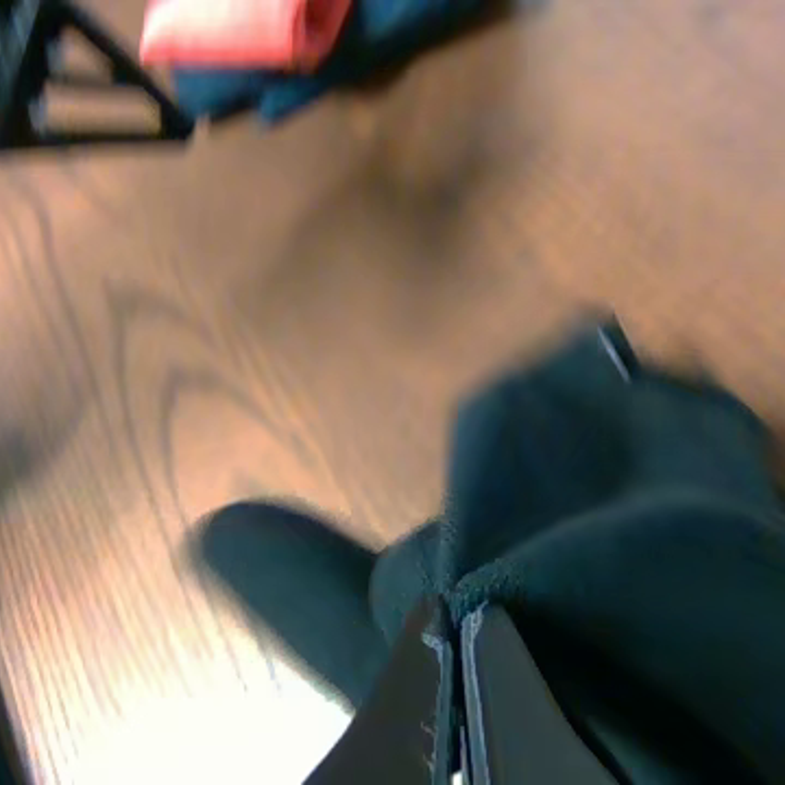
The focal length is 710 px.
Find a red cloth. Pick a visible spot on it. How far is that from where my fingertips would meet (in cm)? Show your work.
Where the fingertips would meet: at (449, 648), depth: about 9.5 cm
Red cloth: at (227, 42), depth: about 49.5 cm
Forward = object depth - fingertip depth = 49.5 - 9.5 = 40.0 cm
Right of the fingertips: about -15.7 cm
Down from the fingertips: about -27.9 cm
Straight-line distance = sqrt(forward^2 + right^2 + down^2) = sqrt(40.0^2 + (-15.7)^2 + (-27.9)^2) = 51.2 cm
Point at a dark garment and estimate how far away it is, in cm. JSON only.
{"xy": [232, 86], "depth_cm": 53.5}
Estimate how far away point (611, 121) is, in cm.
48.6
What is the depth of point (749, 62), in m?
0.48
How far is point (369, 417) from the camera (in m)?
0.41
